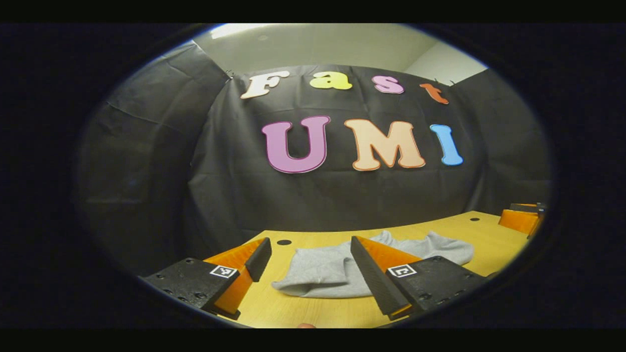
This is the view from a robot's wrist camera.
| the surface at x=300, y=282 distance from viewpoint (metres) | 0.251 |
| straight-line distance the surface at x=244, y=230 to the surface at x=441, y=204 (metres) | 0.947 |
| the surface at x=375, y=77 depth (from camera) (metres) | 0.737 |
| deeper of the surface at x=287, y=129 and the surface at x=245, y=248 | surface at x=287, y=129 |
| the surface at x=244, y=230 z distance from camera (metres) | 0.654 |
